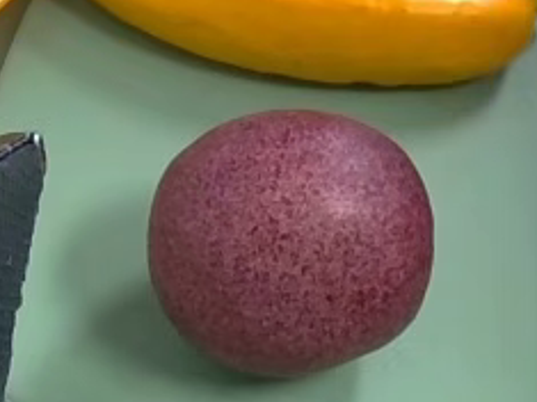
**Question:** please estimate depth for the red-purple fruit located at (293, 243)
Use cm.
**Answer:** Approximately 17.5 cm

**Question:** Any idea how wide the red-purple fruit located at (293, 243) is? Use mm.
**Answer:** Approximately 59 mm

